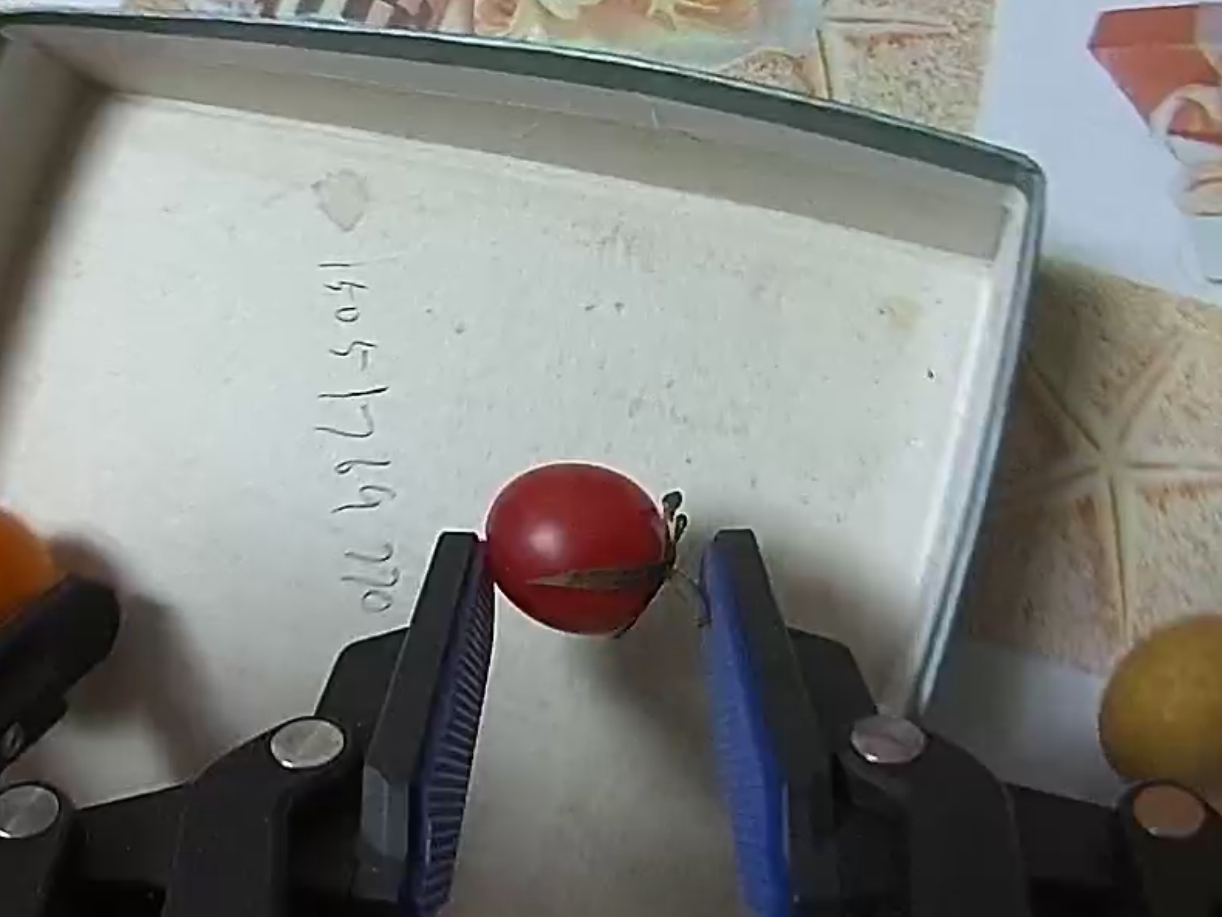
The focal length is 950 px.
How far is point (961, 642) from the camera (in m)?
0.13
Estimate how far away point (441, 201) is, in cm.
16.9
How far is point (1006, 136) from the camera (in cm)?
15.0
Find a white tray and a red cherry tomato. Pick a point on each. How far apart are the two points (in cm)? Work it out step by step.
White tray: at (170, 235), depth ≈ 18.4 cm
Red cherry tomato: at (576, 535), depth ≈ 11.5 cm
Offset in the image plane ≈ 9.6 cm
Depth offset = 18.4 − 11.5 = 6.9 cm
Distance = √(offset in the image plane² + depth offset²) = √(9.6² + 6.9²) = 11.8 cm
